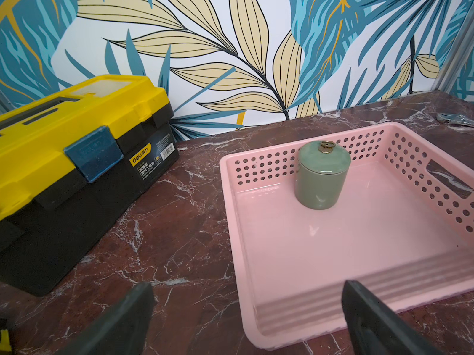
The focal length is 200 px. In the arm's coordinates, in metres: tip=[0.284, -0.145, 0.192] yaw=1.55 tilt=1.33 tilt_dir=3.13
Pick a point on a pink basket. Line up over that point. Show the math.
Pink basket: pixel (422, 231)
Going straight down, the gripper lands at: (252, 345)
Gap right in the picture: about 0.262 m
Gap up in the picture: about 0.139 m
Picture right, in the arm's axes = (cos(yaw), sin(yaw)) = (cos(1.55), sin(1.55)) = (0.021, 1.000)
Picture up, in the arm's axes = (-sin(yaw), cos(yaw)) = (-1.000, 0.021)
Move = gap right * picture right + gap up * picture up = 0.262 * (0.021, 1.000) + 0.139 * (-1.000, 0.021) = (-0.133, 0.265) m
Goal = tip + move = (0.284, -0.145) + (-0.133, 0.265) = (0.151, 0.120) m
Length of the move = sqrt((-0.133)^2 + 0.265^2) = 0.297 m
Lined up before moving (within 0.02 m)? 0.297 >= 0.02, so no
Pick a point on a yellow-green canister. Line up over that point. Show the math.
Yellow-green canister: pixel (323, 164)
Going straight down, the gripper lands at: (252, 345)
Gap right in the picture: about 0.112 m
Gap up in the picture: about 0.197 m
Picture right, in the arm's axes = (cos(yaw), sin(yaw)) = (cos(1.55), sin(1.55)) = (0.021, 1.000)
Picture up, in the arm's axes = (-sin(yaw), cos(yaw)) = (-1.000, 0.021)
Move = gap right * picture right + gap up * picture up = 0.112 * (0.021, 1.000) + 0.197 * (-1.000, 0.021) = (-0.195, 0.116) m
Goal = tip + move = (0.284, -0.145) + (-0.195, 0.116) = (0.089, -0.029) m
Length of the move = sqrt((-0.195)^2 + 0.116^2) = 0.227 m
Lined up before moving (within 0.02 m)? 0.227 >= 0.02, so no
